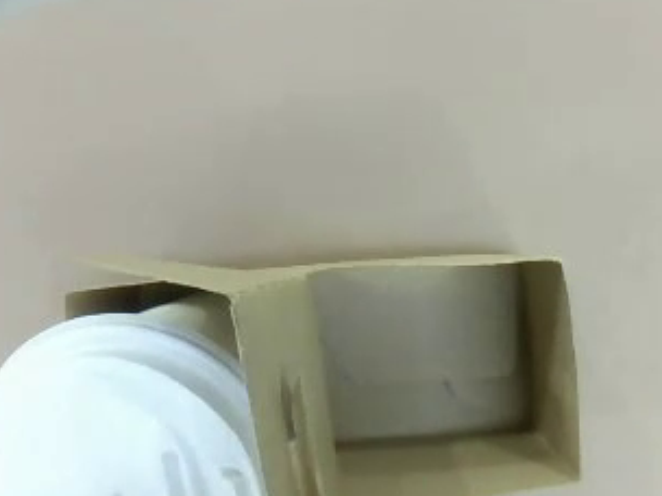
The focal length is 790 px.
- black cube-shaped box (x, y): Not in view
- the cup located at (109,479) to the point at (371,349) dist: 19 cm
